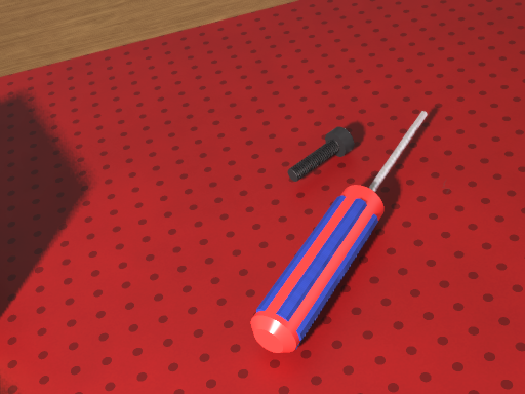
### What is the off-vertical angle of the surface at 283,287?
Approx. 83 deg.

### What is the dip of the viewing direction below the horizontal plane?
Approx. 41 deg.

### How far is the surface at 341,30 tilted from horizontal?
Approx. 0 deg.

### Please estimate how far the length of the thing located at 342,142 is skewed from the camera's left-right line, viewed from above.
Approx. 42 deg.

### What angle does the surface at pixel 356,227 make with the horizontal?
Approx. 54 deg.

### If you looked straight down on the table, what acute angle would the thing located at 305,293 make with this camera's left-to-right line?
Approx. 59 deg.

